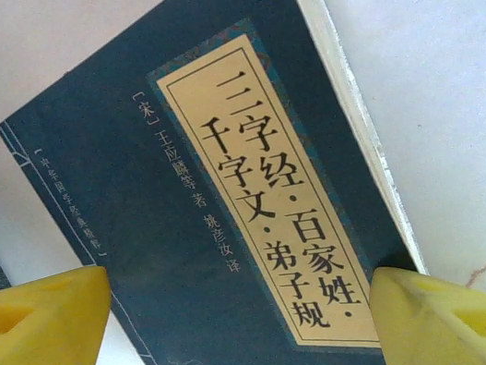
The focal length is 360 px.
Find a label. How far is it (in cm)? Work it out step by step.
Pixel: (267, 201)
Edge pixels: (200, 57), (356, 346)
Apparent span = sqrt((356 - 200)^2 + (346 - 57)^2) = 328 px
Actual span ≈ 9.4 cm
Distance from the camera = focal length * actual span / apparent span = 360 * 9.4 / 328 = 10.3 cm
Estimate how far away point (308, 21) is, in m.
0.08
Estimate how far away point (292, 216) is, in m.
0.10
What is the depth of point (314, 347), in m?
0.11
